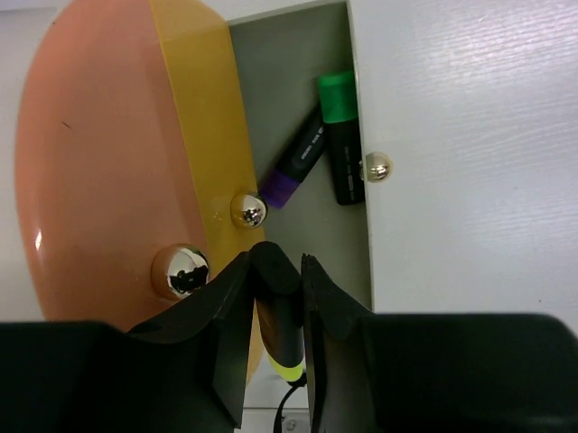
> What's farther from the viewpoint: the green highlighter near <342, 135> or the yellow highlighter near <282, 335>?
The green highlighter
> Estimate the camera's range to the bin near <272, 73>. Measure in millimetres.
About 261 mm
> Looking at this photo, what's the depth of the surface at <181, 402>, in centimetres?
About 6.0 cm
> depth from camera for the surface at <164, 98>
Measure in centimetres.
About 14.7 cm
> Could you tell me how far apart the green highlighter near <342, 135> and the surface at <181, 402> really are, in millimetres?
About 223 mm
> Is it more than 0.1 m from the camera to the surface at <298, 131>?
Yes
